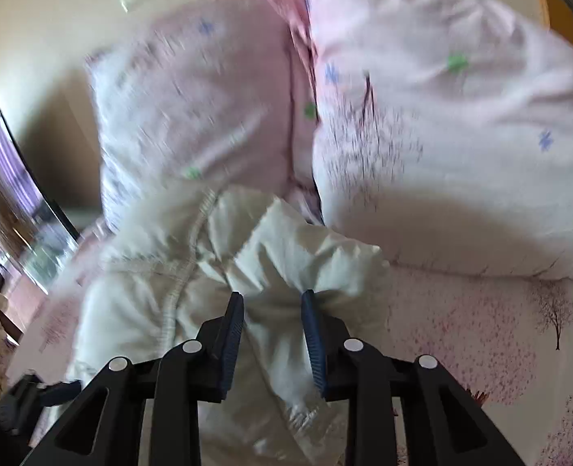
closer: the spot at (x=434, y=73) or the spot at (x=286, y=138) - the spot at (x=434, y=73)
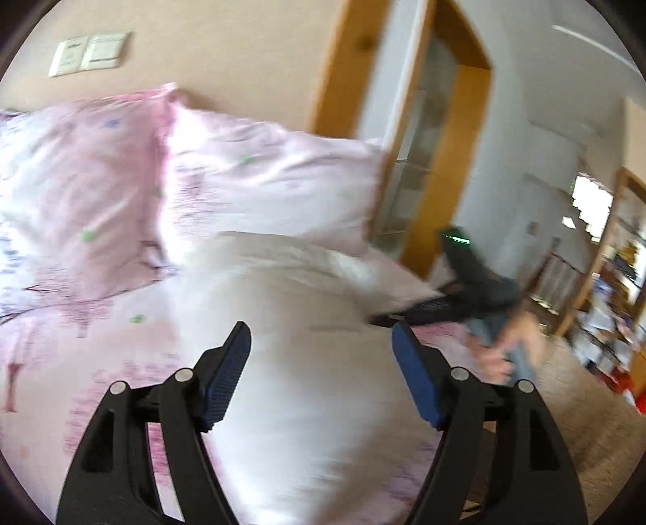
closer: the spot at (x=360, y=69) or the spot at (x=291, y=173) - the spot at (x=291, y=173)
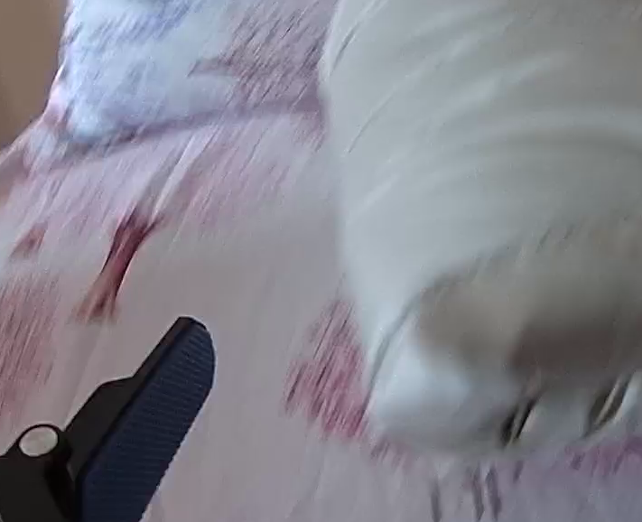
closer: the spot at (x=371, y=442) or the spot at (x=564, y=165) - the spot at (x=564, y=165)
